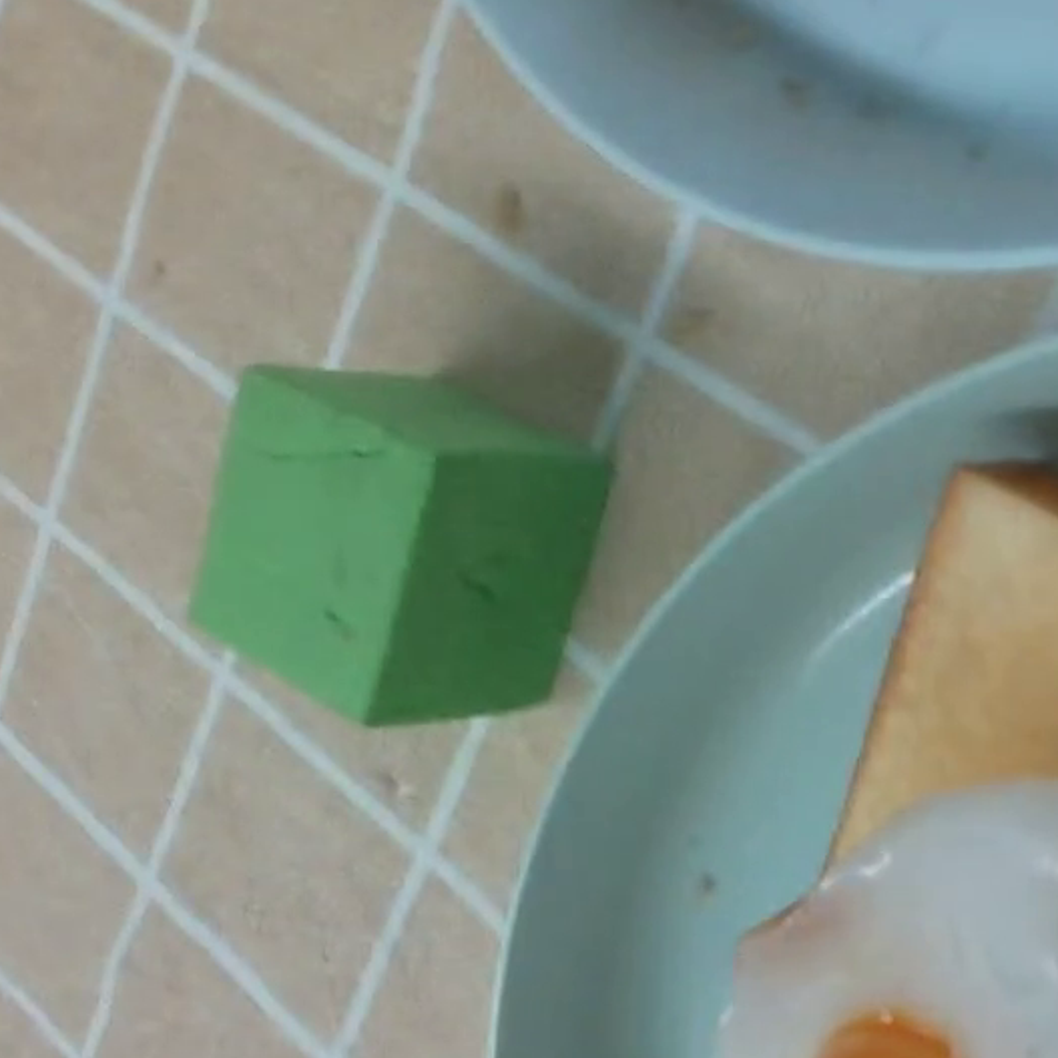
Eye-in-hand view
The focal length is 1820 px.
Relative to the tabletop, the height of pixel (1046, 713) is 2cm.
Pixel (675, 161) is 2cm above the tabletop.
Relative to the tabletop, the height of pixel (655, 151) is 2cm.
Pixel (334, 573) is 3cm above the tabletop.
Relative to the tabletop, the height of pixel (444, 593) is 3cm.
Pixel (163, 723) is 0cm above the tabletop.
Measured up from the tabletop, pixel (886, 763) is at 2cm.
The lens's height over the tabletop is 19cm.
